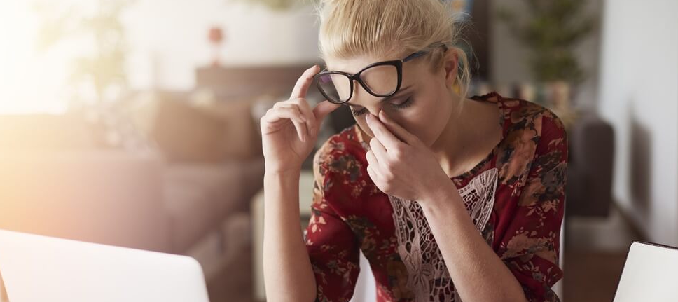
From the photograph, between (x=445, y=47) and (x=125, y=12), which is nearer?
(x=445, y=47)

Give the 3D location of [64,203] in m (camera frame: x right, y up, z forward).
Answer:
(-0.85, -0.16, 2.10)

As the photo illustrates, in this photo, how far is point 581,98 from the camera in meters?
5.77

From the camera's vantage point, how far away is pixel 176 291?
2.40 ft

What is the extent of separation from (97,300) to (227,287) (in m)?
2.22

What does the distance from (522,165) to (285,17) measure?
5382 millimetres

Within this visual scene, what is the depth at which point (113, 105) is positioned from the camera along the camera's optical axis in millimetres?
3381

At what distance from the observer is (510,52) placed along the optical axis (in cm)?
595

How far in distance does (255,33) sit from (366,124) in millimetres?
5438

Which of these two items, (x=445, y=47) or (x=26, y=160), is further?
(x=26, y=160)

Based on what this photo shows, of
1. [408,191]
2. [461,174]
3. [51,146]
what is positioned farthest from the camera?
[51,146]

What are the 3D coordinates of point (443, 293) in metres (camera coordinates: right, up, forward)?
(0.18, -0.25, 1.19)

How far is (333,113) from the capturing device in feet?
12.9

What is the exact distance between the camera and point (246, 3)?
6.08 meters

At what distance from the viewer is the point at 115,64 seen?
4.79 metres

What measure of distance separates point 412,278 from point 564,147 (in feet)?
1.15

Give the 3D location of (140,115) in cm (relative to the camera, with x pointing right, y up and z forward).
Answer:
(-110, 19, 374)

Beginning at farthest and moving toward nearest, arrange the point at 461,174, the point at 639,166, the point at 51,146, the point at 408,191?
the point at 639,166
the point at 51,146
the point at 461,174
the point at 408,191

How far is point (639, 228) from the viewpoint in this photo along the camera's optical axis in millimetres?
3743

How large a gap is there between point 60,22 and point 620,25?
3.73m

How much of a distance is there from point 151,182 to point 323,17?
1.41 metres

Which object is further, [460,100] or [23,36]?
[23,36]

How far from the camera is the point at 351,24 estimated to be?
1011 millimetres
